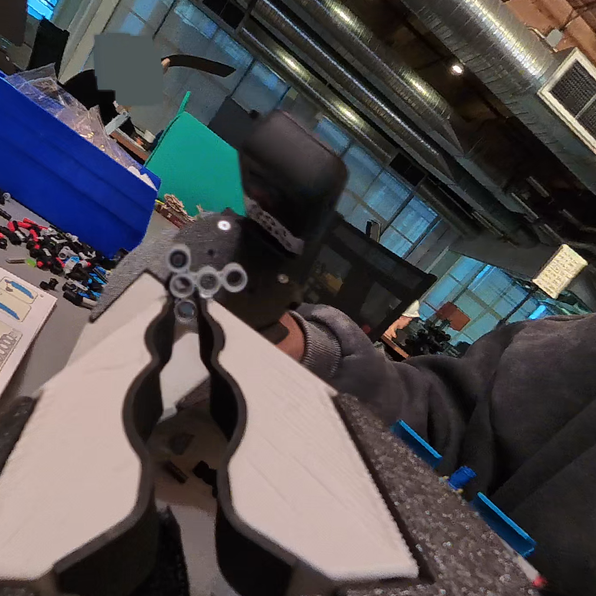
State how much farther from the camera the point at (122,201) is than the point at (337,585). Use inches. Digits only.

18.1

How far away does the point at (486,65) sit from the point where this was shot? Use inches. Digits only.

157.7

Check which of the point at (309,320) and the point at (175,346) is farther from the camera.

point at (309,320)

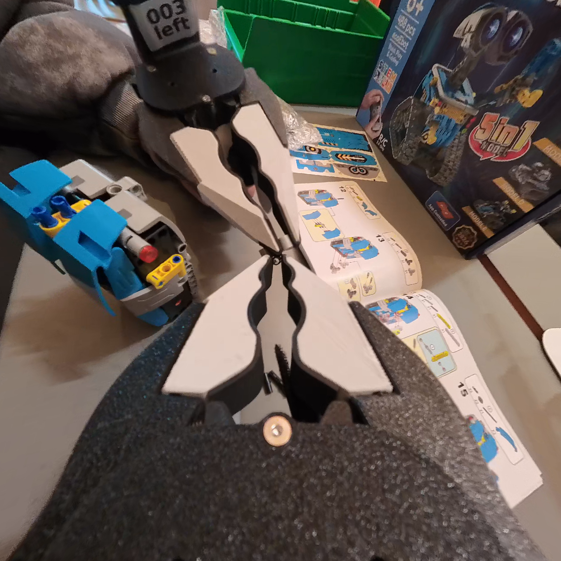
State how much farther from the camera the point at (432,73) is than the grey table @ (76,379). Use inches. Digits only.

4.8

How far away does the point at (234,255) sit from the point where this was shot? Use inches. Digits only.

9.7

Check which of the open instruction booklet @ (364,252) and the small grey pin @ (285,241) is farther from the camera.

open instruction booklet

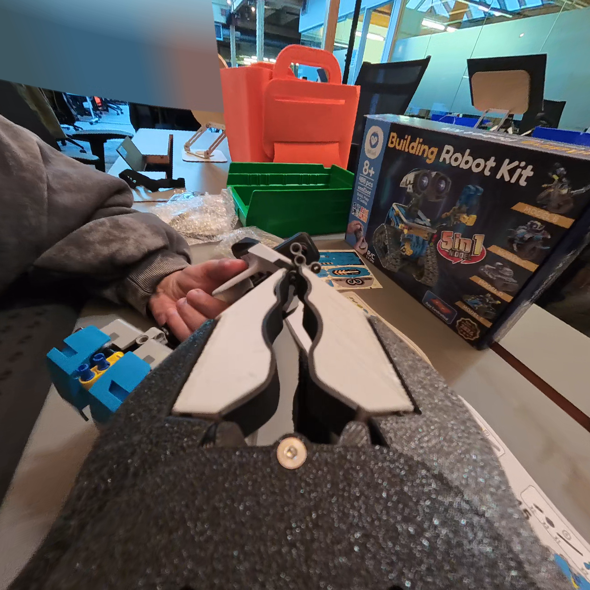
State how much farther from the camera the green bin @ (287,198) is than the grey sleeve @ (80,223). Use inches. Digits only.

6.3

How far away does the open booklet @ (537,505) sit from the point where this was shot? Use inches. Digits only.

7.7

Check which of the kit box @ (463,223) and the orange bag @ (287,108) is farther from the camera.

orange bag

